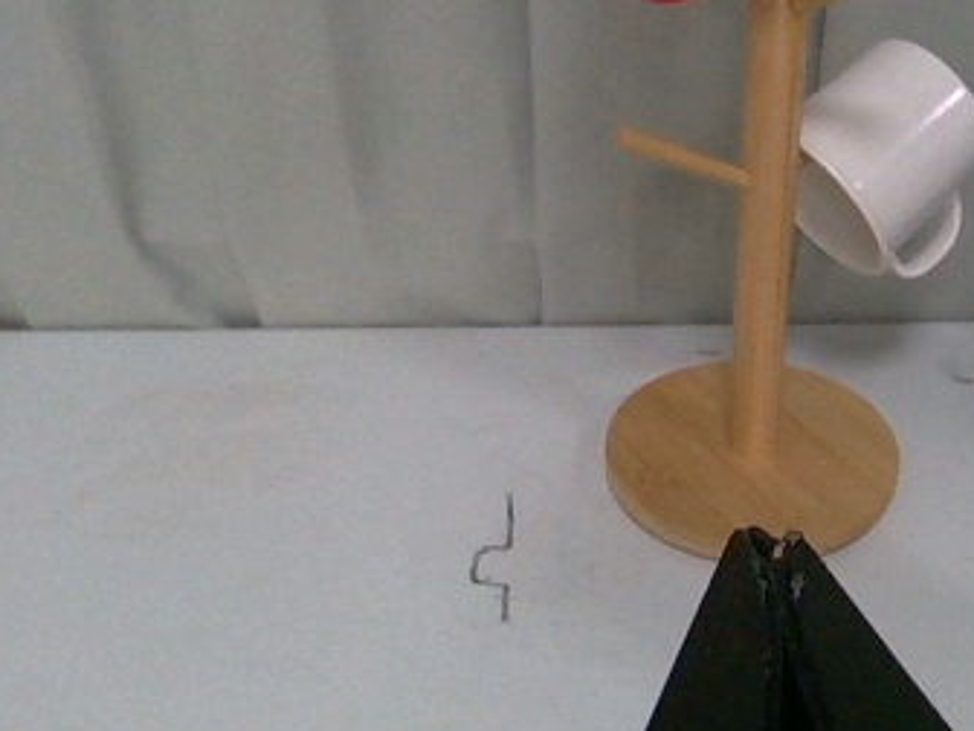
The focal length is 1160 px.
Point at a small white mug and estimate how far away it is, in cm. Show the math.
Location: (894, 131)
Edge pixels: (849, 268), (922, 48)
Span in the image = √((922 - 849)² + (268 - 48)²) = 232 px
Physical span ≈ 9.0 cm
Distance from the camera = focal length · physical span / span in the image = 1160 · 9.0 / 232 = 45.0 cm
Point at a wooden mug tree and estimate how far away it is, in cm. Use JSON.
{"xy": [746, 439], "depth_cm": 48.2}
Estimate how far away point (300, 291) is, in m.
0.57
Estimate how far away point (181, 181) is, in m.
0.53
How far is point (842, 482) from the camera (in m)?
0.47
